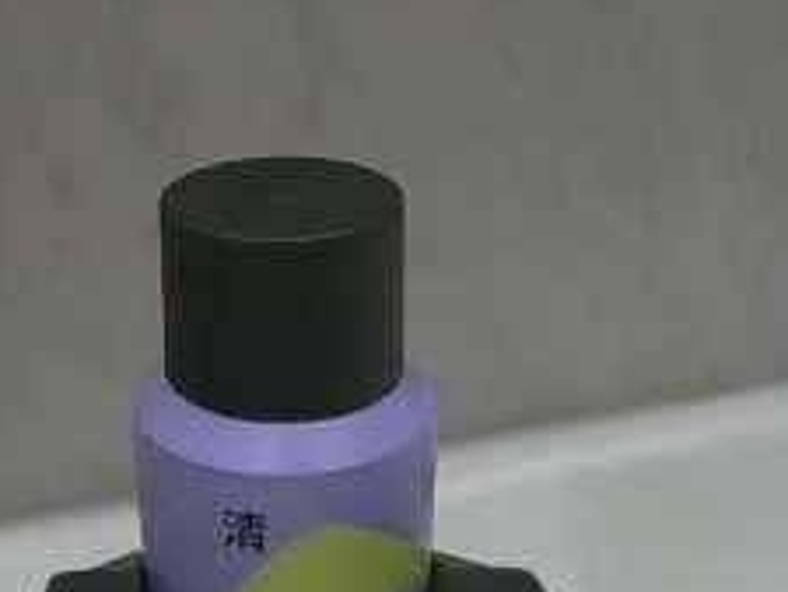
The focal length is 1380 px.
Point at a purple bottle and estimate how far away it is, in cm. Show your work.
Position in the image: (288, 432)
Endpoints: (138, 439), (436, 439)
Span in the image = 436 − 138 = 298 px
True span ≈ 4.1 cm
Depth = focal length × true span / span in the image = 1380 × 4.1 / 298 = 19.0 cm
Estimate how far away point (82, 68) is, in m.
0.382
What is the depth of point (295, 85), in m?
0.393
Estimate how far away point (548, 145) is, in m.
0.411
